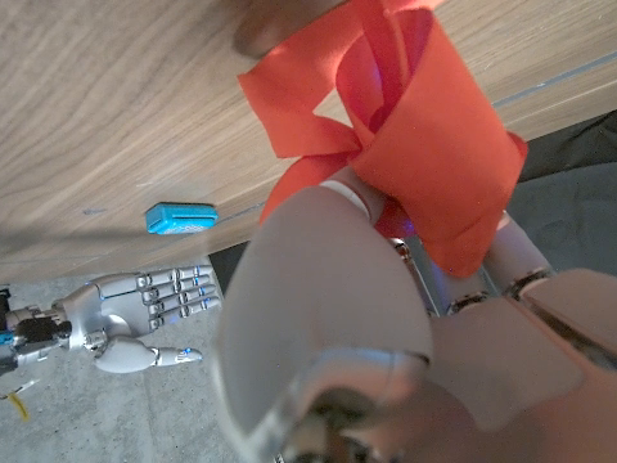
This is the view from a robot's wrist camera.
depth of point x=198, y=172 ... 33cm
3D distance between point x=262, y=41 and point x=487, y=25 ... 16cm
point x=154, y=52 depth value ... 17cm
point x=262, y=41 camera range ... 17cm
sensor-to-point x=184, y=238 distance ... 64cm
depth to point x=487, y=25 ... 19cm
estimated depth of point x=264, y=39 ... 17cm
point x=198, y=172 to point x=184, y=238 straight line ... 35cm
